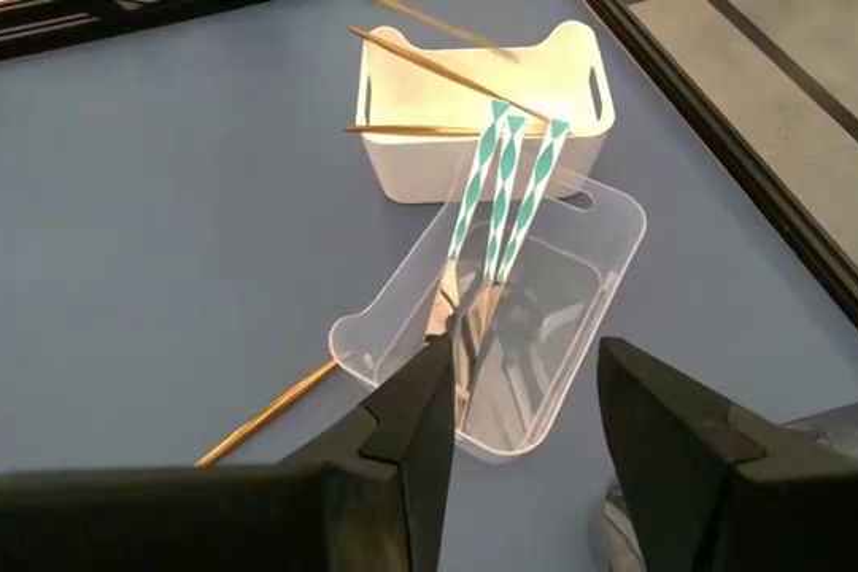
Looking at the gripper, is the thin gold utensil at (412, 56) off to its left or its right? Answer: The answer is left.
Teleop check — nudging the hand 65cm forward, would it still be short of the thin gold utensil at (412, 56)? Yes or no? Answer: no
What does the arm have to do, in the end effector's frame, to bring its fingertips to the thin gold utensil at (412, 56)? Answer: You'd move 6.3cm left, 8.5cm up and 38.6cm forward.
